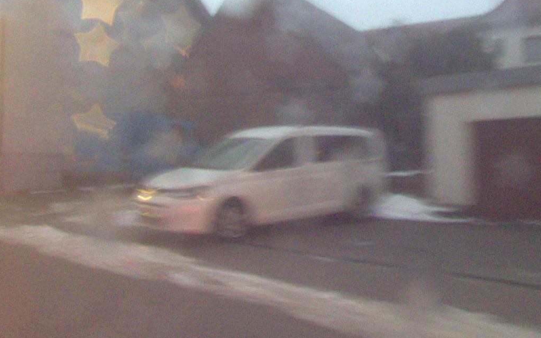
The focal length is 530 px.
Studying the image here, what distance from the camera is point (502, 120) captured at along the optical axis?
32.1 feet

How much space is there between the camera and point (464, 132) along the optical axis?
1019cm

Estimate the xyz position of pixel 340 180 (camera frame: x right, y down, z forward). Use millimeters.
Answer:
(1277, 201, 9487)

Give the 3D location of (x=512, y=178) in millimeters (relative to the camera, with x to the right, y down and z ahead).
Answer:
(4720, 185, 9789)

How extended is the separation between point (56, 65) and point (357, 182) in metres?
13.4

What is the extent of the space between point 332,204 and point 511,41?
16967mm

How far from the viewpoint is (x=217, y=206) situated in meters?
7.86

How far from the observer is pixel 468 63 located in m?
13.8

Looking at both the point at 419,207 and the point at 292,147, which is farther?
the point at 419,207

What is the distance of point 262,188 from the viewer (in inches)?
331

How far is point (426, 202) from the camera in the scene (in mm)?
10700

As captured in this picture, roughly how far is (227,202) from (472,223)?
500cm

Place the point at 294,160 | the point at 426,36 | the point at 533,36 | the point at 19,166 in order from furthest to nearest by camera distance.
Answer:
the point at 533,36, the point at 19,166, the point at 426,36, the point at 294,160

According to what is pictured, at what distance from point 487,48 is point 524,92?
5.28 meters

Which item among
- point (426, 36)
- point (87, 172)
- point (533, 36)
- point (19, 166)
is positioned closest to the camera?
point (426, 36)

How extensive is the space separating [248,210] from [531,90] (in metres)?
5.64

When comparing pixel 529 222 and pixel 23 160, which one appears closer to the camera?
pixel 529 222

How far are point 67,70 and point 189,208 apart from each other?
13691 millimetres

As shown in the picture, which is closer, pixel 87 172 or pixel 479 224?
pixel 479 224

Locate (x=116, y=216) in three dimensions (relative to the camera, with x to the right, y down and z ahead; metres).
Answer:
(-3.07, 0.91, 11.21)

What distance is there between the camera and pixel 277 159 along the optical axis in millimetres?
8710

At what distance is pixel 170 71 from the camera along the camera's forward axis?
76.4 ft

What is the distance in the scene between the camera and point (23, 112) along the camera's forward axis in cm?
1811
